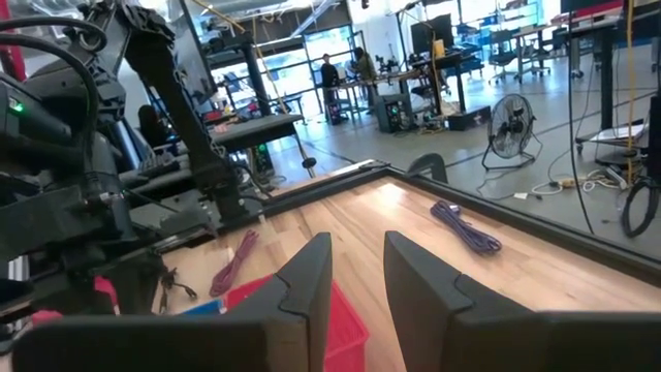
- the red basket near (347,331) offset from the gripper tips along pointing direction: 0.117 m.
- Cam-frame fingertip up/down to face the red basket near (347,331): Down.
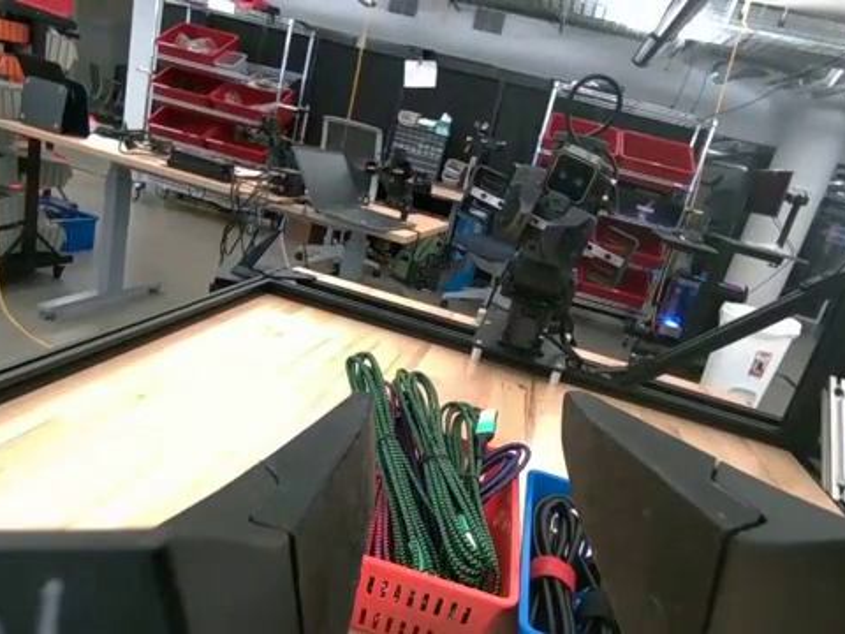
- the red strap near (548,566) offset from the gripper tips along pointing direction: 0.147 m.
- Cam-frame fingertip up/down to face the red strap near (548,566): Down.
